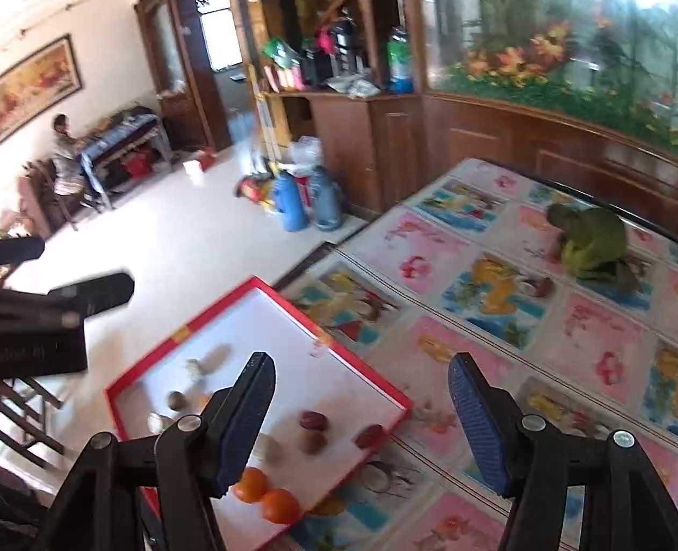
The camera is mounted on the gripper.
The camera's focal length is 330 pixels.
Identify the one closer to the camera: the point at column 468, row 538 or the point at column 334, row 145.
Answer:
The closer one is the point at column 468, row 538.
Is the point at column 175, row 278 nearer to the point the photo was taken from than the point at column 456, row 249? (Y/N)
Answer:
N.
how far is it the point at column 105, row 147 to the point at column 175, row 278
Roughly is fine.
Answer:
I'd say 2.09 m.
